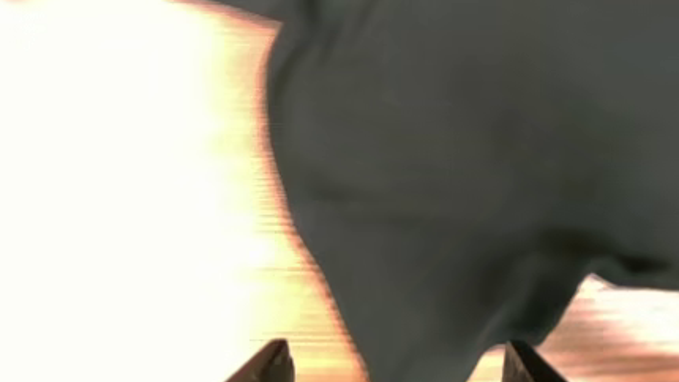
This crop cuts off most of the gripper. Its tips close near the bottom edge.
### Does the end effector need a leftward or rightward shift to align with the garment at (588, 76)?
Right

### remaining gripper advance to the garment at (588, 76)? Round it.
25 cm

